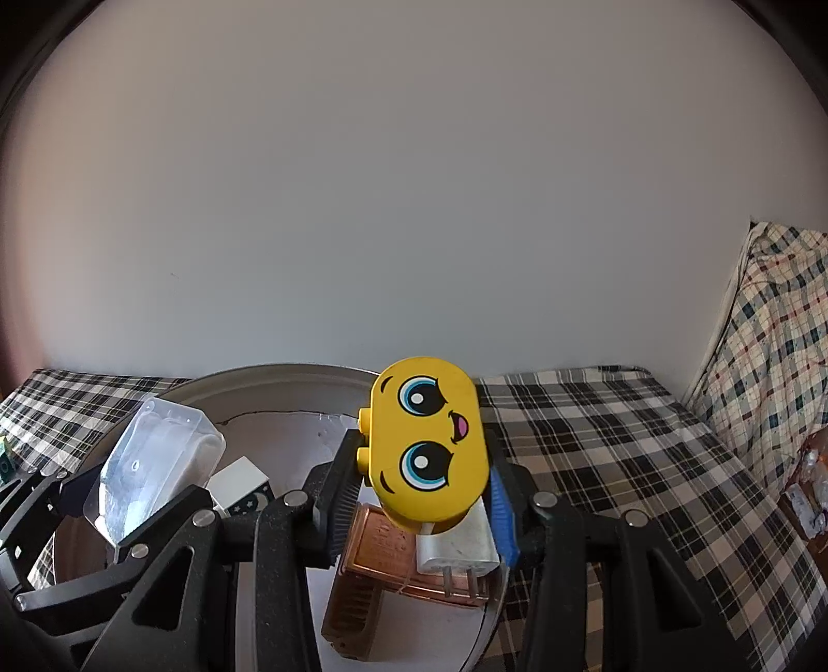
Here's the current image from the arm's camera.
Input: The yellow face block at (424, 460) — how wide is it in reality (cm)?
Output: 4.1 centimetres
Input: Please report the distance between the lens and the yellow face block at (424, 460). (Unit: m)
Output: 0.095 metres
